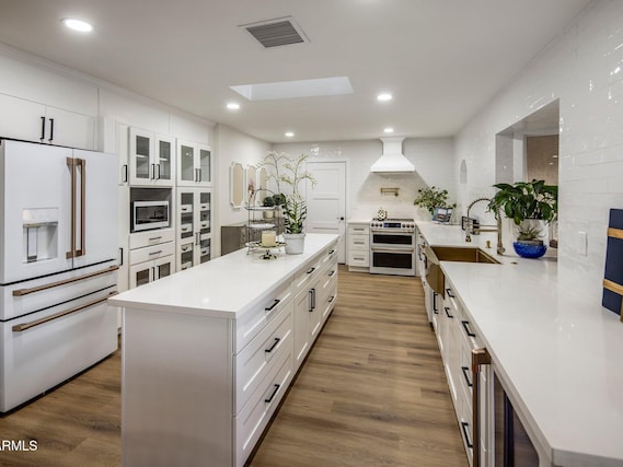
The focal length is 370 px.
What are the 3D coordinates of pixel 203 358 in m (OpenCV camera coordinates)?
(-0.49, 0.56, 1.65)

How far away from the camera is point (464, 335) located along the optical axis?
5.93 ft

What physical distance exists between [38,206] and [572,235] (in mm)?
3271

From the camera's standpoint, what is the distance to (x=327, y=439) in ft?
6.74

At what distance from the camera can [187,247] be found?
14.6 ft

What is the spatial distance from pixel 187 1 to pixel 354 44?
108 centimetres

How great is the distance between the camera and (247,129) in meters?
5.60

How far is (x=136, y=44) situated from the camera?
8.02 ft

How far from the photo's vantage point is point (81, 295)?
278cm

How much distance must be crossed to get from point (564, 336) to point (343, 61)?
2.33 meters

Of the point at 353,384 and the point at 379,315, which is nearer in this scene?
the point at 353,384

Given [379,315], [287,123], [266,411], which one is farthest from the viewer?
[287,123]

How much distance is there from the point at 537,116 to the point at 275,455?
2836mm

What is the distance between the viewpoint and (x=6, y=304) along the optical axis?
88.7 inches

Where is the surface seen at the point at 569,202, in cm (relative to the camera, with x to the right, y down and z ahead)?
(145, -17, 207)

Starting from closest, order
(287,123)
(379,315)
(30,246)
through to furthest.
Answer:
(30,246), (379,315), (287,123)

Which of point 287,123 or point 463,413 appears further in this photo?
point 287,123

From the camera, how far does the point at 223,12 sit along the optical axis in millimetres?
2028

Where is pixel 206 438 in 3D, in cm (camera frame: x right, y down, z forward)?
(-48, 93, 166)

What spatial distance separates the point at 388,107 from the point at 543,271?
2598 mm

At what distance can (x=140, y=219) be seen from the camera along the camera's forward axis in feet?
11.9

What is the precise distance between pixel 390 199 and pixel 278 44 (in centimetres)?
475

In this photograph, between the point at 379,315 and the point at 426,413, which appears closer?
the point at 426,413
